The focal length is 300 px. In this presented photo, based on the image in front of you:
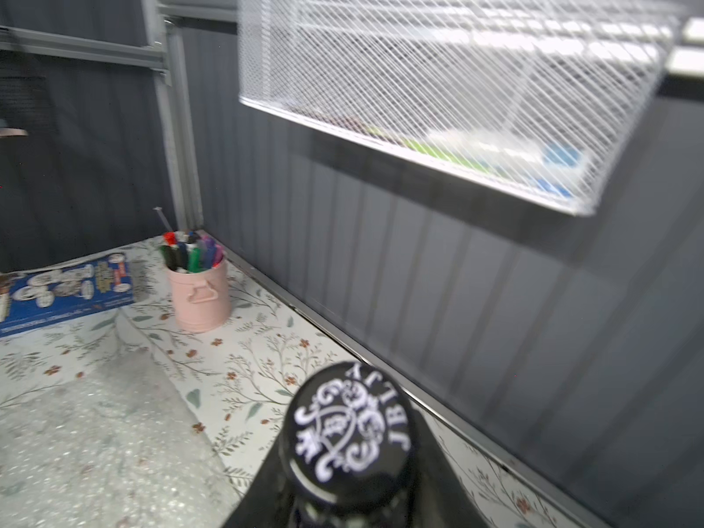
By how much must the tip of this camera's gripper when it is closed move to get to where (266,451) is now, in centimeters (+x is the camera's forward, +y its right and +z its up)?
(29.0, -11.2, -17.3)

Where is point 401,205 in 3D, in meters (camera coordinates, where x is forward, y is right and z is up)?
(0.422, 0.071, 0.079)

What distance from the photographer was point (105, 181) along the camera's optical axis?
2.160 feet

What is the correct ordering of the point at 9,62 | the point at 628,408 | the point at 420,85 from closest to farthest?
the point at 420,85, the point at 628,408, the point at 9,62

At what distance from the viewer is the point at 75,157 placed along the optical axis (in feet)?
1.99

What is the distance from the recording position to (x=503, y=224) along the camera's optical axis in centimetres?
34.3

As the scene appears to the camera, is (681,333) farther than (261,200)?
No

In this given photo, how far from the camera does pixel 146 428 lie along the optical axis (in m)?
0.39

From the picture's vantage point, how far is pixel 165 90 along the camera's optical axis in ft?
2.17

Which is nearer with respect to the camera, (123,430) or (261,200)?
(123,430)

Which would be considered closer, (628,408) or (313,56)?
(313,56)

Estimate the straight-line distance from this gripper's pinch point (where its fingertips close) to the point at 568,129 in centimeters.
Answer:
21.4

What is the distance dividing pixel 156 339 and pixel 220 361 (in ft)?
0.39

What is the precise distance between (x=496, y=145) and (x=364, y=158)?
0.24 m

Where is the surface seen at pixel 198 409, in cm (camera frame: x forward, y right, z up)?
(41.7, -21.0, -18.6)

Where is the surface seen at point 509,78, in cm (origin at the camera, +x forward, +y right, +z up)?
(20.4, 11.1, 12.2)

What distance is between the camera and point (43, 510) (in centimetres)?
31.3

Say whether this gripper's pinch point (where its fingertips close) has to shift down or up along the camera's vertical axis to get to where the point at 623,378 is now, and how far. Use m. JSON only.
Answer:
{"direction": "down", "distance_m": 0.065}

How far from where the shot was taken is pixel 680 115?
0.23m

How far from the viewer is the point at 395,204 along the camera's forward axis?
428 millimetres

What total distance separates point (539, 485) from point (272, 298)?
51.7 cm

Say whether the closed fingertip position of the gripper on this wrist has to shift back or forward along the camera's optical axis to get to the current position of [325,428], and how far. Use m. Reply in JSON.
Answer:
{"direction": "back", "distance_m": 0.035}

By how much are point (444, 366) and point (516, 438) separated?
129mm

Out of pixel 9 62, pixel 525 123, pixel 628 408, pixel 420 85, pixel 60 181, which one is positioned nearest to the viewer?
pixel 525 123

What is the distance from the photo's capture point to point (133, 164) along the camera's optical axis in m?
0.68

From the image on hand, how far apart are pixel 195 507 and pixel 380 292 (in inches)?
13.46

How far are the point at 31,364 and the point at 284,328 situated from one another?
0.35m
